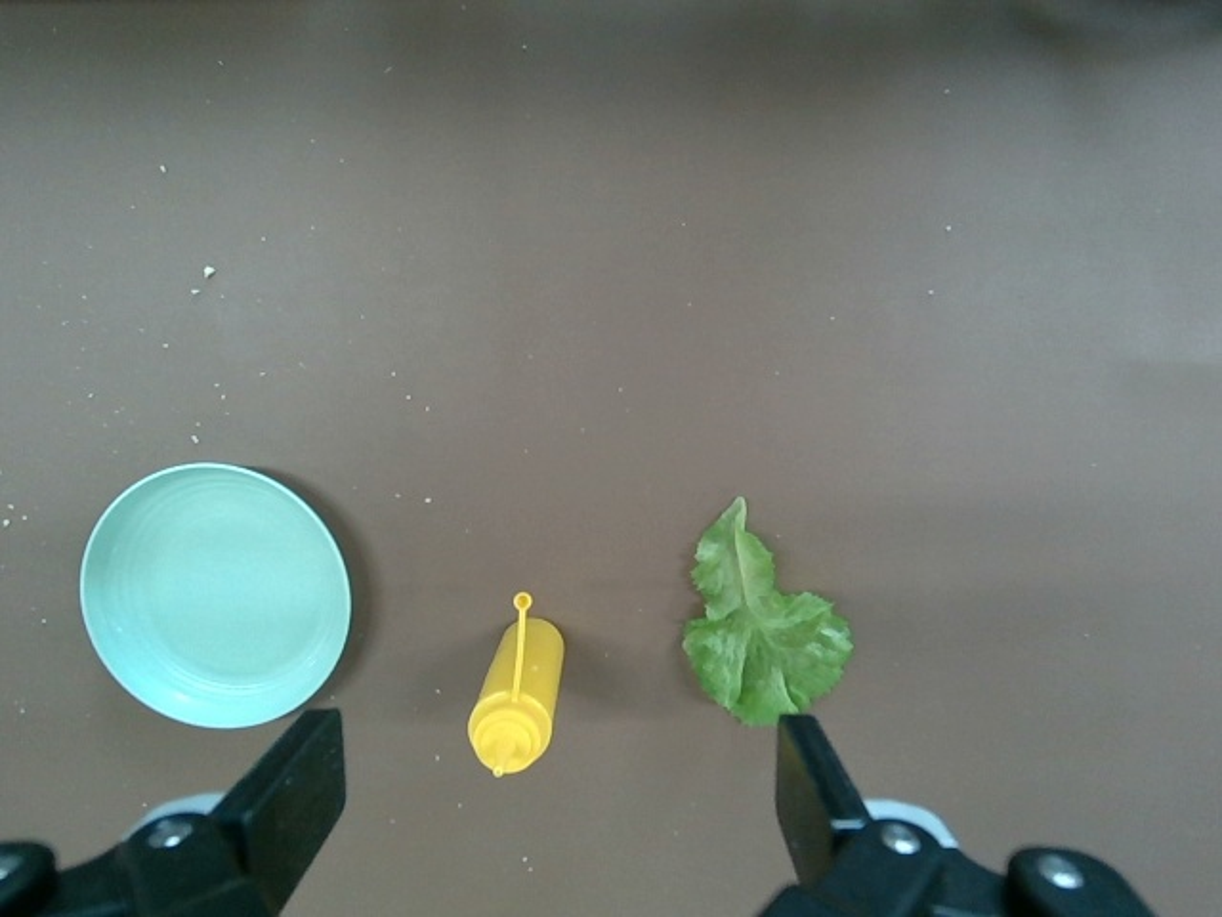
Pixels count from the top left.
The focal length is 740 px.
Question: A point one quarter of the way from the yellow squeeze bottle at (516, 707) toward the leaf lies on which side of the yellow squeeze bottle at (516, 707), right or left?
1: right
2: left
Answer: 1

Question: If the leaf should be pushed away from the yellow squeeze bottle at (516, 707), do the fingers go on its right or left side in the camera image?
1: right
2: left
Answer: 2

